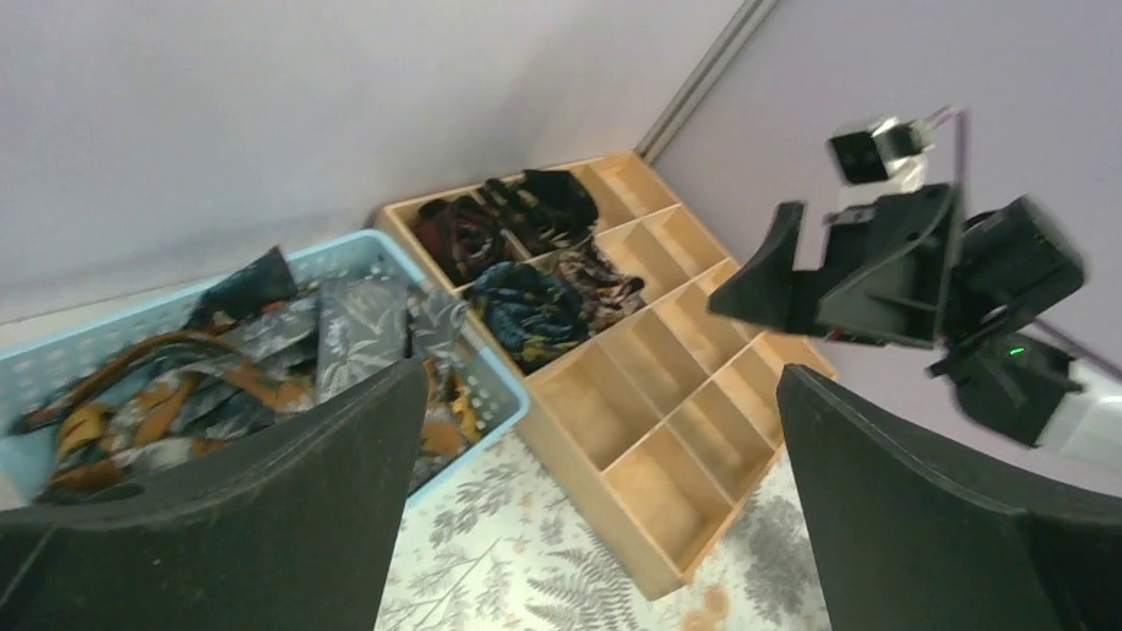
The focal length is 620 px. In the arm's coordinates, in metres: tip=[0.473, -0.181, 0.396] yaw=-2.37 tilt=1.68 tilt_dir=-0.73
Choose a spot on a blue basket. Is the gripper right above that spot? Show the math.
Blue basket: pixel (45, 365)
Spot straight below the gripper: below the picture
Error right in the picture ≈ -0.204 m
Error up in the picture ≈ 0.143 m
Picture right, in the arm's axes = (cos(yaw), sin(yaw)) = (cos(-2.37), sin(-2.37)) = (-0.717, -0.697)
Picture up, in the arm's axes = (-sin(yaw), cos(yaw)) = (0.697, -0.717)
Move = error right × picture right + error up × picture up = -0.204 × (-0.717, -0.697) + 0.143 × (0.697, -0.717) = (0.246, 0.040) m
Target = tip + move = (0.473, -0.181) + (0.246, 0.040) = (0.719, -0.141) m
Length of the move = √(0.246² + 0.040²) = 0.249 m
Lined up (within 0.02 m)? 0.249 ≥ 0.02, so no
